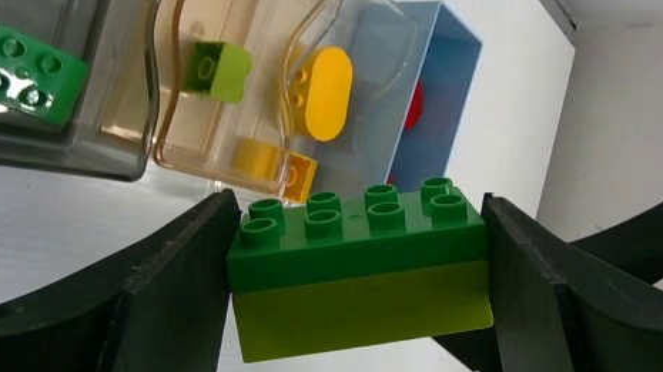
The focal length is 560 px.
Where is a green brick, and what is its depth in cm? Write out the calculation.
Location: (12, 70)
Edge pixels: (8, 107), (38, 40)
Size in the image = sqrt((38 - 8)**2 + (107 - 40)**2) = 73 px
Physical size ~ 3.1 cm
Depth = focal length * physical size / size in the image = 560 * 3.1 / 73 = 23.8 cm
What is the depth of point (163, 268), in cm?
9.5
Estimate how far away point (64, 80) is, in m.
0.256
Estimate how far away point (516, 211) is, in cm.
12.7
